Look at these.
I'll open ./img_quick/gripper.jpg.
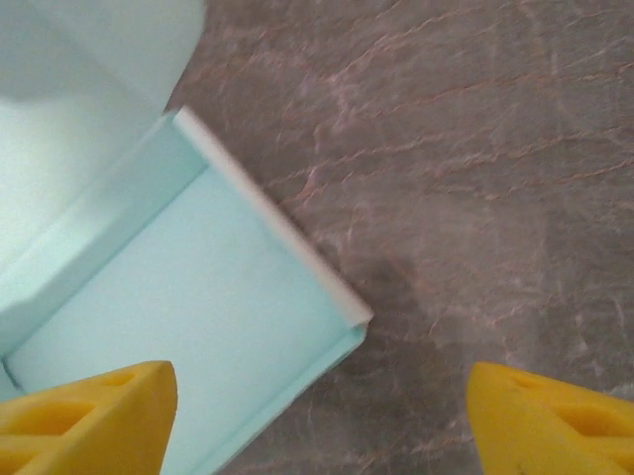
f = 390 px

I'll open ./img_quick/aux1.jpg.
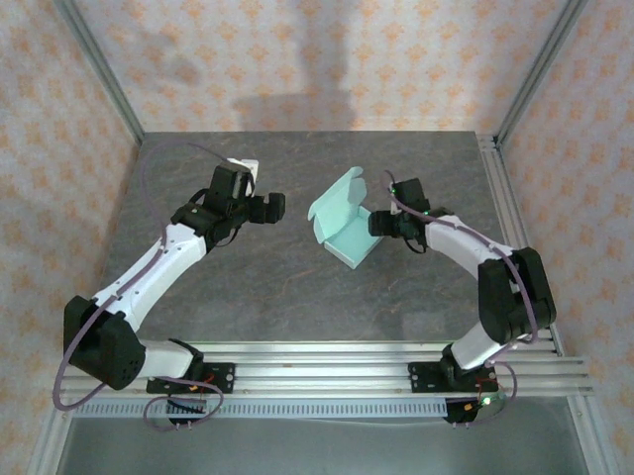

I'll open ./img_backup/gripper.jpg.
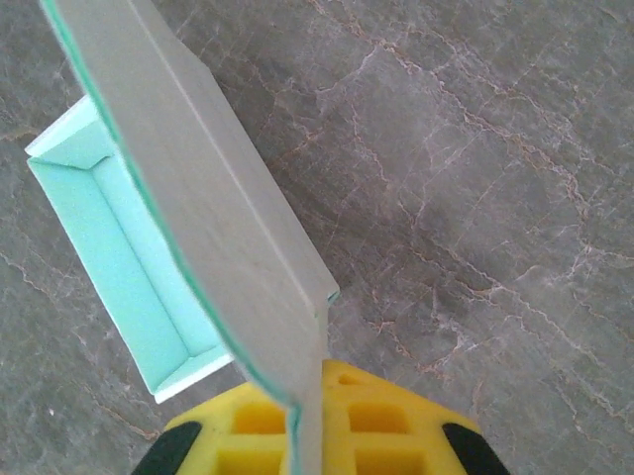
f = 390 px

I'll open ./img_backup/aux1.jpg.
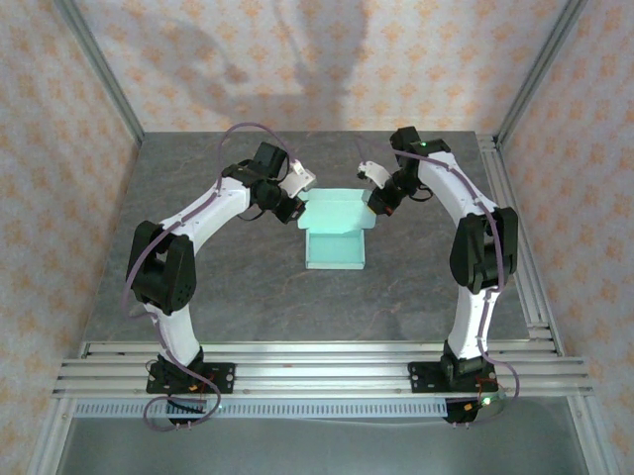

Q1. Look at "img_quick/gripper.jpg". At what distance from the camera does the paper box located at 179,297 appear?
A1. around 7 inches

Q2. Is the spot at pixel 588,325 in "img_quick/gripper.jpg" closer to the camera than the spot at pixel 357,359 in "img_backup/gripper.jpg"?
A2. yes

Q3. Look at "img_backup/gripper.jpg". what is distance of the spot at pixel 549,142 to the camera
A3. around 7 inches

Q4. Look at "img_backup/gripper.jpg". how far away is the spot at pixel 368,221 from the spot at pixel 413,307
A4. around 2 inches

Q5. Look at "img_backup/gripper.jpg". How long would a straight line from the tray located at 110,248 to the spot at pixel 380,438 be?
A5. around 8 inches

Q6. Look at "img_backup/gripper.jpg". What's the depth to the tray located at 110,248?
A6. around 9 inches

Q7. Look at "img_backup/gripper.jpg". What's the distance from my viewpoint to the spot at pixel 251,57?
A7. around 9 inches

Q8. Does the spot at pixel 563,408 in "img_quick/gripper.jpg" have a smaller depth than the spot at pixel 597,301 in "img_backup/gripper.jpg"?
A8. yes

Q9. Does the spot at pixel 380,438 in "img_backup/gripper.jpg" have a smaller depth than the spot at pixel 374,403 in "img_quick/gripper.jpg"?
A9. yes

